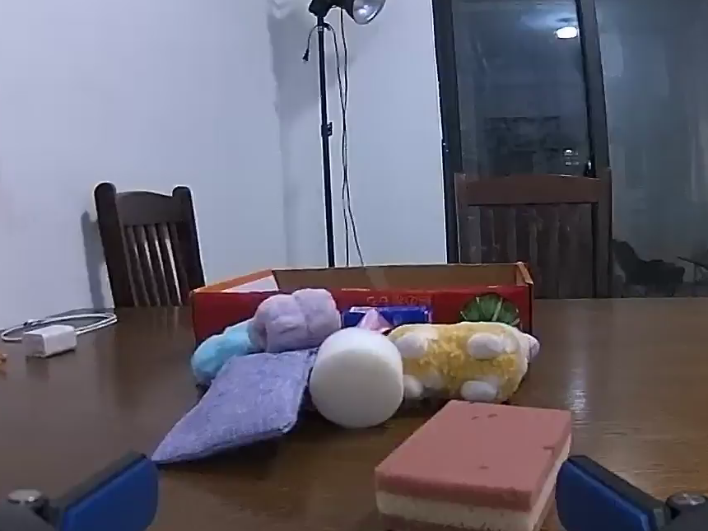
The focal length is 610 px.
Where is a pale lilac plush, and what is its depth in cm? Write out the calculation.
Pixel: (305, 318)
Edge pixels: (248, 331), (338, 311)
Span in pixels = √((338 − 248)² + (331 − 311)²) = 92 px
True span ≈ 6.9 cm
Distance from the camera = focal length × true span / span in pixels = 610 × 6.9 / 92 = 45.8 cm
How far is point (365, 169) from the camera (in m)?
2.214
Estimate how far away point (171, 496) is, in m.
0.306
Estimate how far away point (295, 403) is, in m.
0.354
